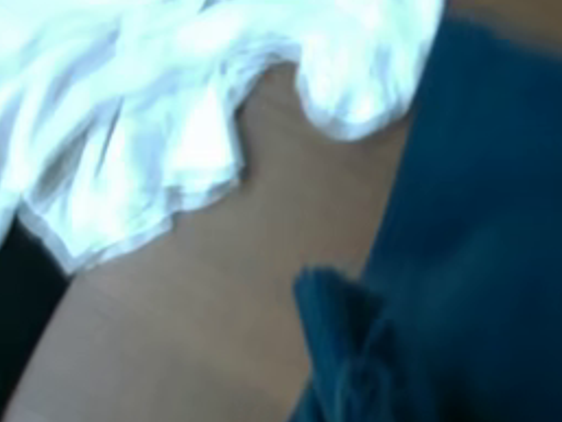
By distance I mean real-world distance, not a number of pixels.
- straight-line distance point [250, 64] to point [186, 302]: 0.129 m.
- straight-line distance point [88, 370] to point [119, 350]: 0.018 m.
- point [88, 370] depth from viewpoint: 0.381 m.
